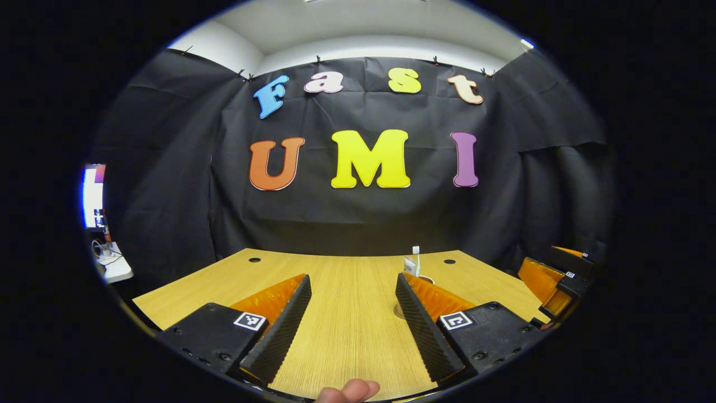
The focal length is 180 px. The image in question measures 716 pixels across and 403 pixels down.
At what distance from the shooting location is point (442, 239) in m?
0.42

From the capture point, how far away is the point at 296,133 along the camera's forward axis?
1.238 feet

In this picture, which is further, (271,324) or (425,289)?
(425,289)

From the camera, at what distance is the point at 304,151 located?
38.5cm

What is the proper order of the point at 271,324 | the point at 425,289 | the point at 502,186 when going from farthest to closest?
1. the point at 502,186
2. the point at 425,289
3. the point at 271,324

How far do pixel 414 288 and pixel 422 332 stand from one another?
44 mm

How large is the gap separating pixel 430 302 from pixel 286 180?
37.7cm

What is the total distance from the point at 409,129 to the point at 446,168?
138mm

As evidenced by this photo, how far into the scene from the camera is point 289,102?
376 millimetres

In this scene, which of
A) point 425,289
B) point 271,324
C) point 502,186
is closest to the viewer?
point 271,324

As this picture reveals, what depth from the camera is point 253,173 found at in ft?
1.22

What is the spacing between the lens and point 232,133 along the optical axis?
14.70 inches

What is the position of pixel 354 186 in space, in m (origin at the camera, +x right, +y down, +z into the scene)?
(-0.002, -0.046, 0.382)

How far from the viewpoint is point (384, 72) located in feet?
1.23

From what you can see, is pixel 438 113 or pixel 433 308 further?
pixel 438 113

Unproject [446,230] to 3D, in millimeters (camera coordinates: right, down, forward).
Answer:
(234, 72, 417)

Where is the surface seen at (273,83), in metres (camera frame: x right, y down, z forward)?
(-0.245, -0.414, 0.368)

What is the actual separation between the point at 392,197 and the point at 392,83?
355 mm

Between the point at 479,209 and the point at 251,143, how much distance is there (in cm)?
62.1

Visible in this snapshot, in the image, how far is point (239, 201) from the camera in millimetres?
396

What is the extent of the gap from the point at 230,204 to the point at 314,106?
367 mm

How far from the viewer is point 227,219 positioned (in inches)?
16.04

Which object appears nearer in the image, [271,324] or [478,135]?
[271,324]
